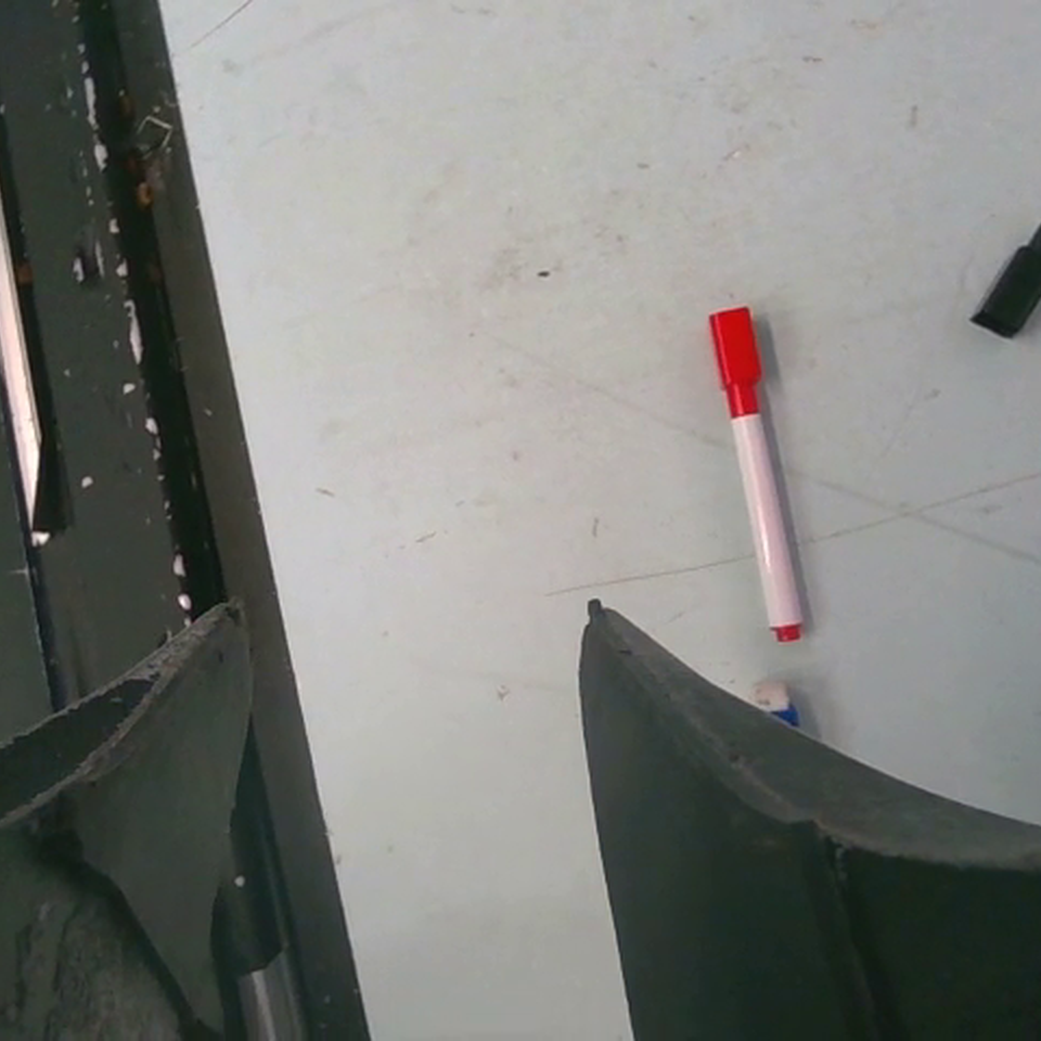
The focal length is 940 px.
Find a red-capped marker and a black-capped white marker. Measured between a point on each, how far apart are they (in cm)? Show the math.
Red-capped marker: pixel (729, 324), depth ≈ 29.2 cm
Black-capped white marker: pixel (1018, 291), depth ≈ 27.5 cm
Difference in the image plane ≈ 8.1 cm
Depth difference = 29.2 - 27.5 = 1.7 cm
Total distance = √(difference in the image plane² + depth difference²) = √(8.1² + 1.7²) = 8.3 cm
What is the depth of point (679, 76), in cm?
31.4
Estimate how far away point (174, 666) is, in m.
0.11
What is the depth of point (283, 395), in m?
0.34
